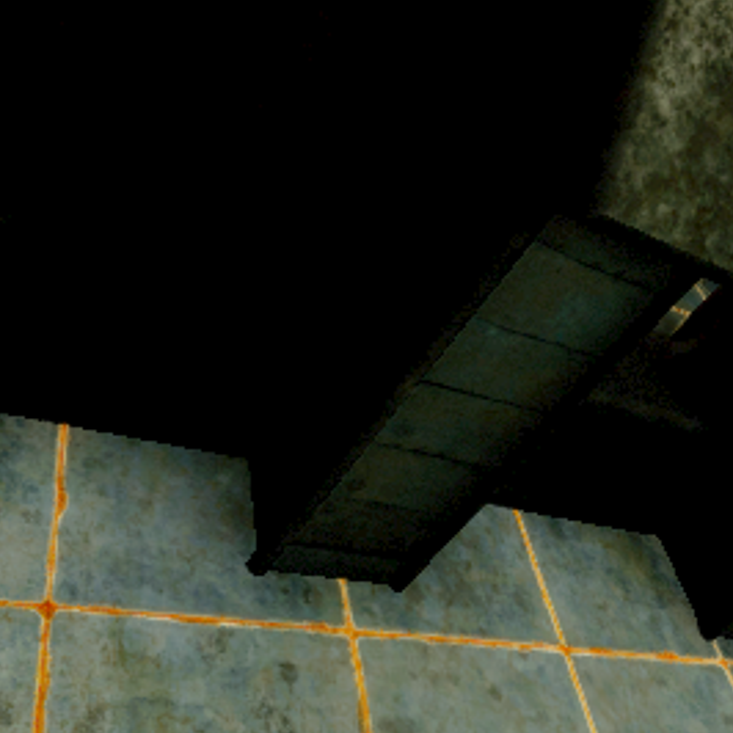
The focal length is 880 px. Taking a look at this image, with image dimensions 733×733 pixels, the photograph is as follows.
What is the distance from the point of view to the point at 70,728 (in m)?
2.79

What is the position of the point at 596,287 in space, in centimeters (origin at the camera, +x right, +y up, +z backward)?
(73, 25, -271)

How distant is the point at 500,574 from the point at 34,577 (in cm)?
205

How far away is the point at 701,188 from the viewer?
2.30 meters

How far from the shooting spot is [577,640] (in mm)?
4121

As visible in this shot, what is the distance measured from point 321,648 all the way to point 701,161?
2.22 metres

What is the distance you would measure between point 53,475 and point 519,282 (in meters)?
1.84

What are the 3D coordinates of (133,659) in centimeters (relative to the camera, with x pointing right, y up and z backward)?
(-73, -93, -302)

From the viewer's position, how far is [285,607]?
11.3 ft

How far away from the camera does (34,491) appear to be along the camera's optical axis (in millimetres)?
3257

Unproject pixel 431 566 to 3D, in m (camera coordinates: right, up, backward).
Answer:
(0.31, -0.87, -3.98)

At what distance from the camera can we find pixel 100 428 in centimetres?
357

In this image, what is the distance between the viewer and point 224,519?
3.59 meters

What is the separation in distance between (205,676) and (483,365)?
140cm

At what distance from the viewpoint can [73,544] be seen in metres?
3.19

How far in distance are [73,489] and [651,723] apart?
270 cm

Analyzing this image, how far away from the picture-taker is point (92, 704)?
286 centimetres
